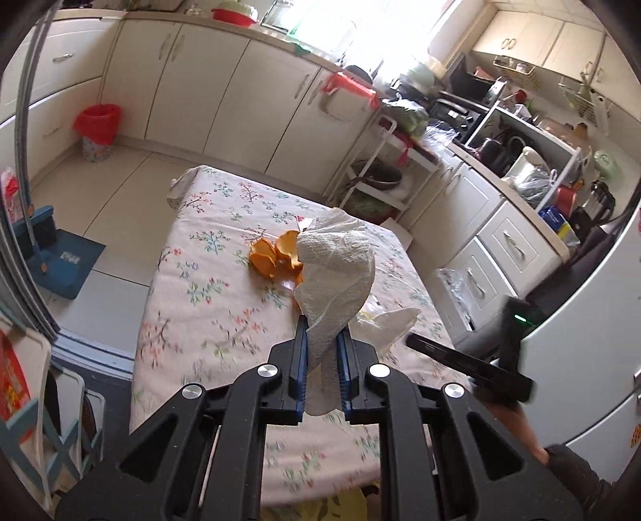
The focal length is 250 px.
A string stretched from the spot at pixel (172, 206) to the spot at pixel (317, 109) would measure 93.2 centimeters.
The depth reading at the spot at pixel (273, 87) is 94.5 centimeters.
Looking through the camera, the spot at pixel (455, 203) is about 100.9 centimeters away.
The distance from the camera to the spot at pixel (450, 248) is 99.8 centimeters.
